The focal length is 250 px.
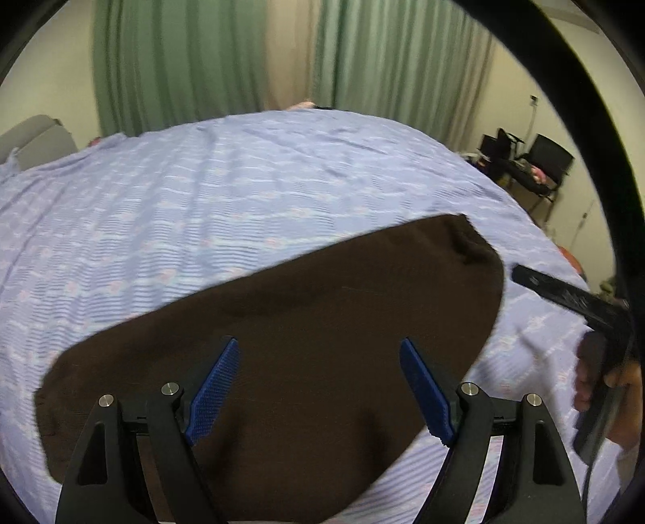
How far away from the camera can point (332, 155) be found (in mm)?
508

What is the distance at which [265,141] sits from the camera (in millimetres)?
543

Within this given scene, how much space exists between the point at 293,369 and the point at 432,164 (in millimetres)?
648

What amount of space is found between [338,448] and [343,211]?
0.295 meters

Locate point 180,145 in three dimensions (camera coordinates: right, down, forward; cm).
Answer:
(-38.4, -35.5, 54.5)

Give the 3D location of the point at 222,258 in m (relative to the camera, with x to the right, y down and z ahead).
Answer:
(-0.107, -0.016, 0.260)

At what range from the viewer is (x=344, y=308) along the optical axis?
211 mm

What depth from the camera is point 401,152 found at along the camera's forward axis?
0.611 m

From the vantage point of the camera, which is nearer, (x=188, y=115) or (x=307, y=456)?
(x=307, y=456)

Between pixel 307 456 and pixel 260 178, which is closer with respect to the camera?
pixel 307 456

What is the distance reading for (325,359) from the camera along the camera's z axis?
179mm

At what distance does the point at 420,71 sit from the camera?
1.380 metres

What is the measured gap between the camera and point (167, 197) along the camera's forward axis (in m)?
0.340

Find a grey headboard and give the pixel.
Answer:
(36, 139)

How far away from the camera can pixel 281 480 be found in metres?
0.112

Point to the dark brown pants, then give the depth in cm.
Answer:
(306, 335), 19.2 cm

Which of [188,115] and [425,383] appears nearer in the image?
[425,383]

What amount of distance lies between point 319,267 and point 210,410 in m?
0.173

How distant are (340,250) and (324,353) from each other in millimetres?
107
